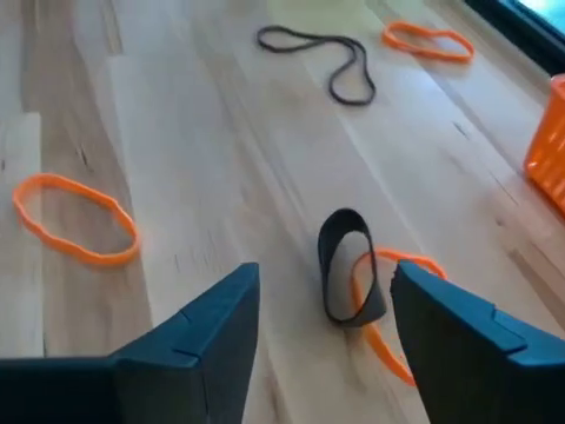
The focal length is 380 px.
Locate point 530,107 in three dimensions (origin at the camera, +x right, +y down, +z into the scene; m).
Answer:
(0.178, -0.075, 0.267)

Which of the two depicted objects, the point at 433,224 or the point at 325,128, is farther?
the point at 325,128

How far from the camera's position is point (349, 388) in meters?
0.157

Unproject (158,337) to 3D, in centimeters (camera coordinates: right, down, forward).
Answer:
(-2.0, 2.0, 6.3)

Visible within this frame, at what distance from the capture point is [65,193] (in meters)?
0.206

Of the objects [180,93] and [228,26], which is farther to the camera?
[228,26]

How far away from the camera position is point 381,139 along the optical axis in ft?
0.791

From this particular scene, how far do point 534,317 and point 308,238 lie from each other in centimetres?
11.5

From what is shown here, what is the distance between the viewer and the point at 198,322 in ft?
0.222

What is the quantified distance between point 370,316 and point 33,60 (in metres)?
0.280

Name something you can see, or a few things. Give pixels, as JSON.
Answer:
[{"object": "wide black band", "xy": [349, 270]}, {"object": "orange band", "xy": [77, 218]}]

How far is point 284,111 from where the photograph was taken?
25.1 centimetres

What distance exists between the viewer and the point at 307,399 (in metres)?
0.154

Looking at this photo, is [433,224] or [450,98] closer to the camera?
[433,224]

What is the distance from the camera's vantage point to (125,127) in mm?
236

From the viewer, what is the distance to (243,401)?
0.281ft

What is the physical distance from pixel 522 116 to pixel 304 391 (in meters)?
0.237

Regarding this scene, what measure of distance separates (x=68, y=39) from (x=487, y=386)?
1.095 ft
